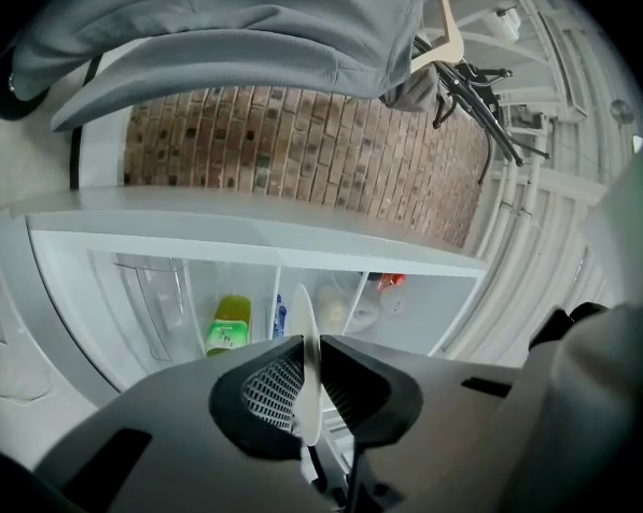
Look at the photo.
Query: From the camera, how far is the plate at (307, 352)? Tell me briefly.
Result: In this image, the depth of the plate at (307, 352) is roughly 10.3 cm.
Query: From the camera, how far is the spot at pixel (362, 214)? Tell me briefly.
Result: In this image, the depth of the spot at pixel (362, 214) is roughly 73.9 cm.
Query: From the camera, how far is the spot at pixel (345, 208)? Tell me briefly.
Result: In this image, the depth of the spot at pixel (345, 208) is roughly 70.2 cm.
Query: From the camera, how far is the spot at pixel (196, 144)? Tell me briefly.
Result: In this image, the depth of the spot at pixel (196, 144) is roughly 42.4 cm.
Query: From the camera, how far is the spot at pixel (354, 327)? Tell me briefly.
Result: In this image, the depth of the spot at pixel (354, 327) is roughly 56.2 cm.
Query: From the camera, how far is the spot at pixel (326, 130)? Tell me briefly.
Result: In this image, the depth of the spot at pixel (326, 130) is roughly 54.5 cm.
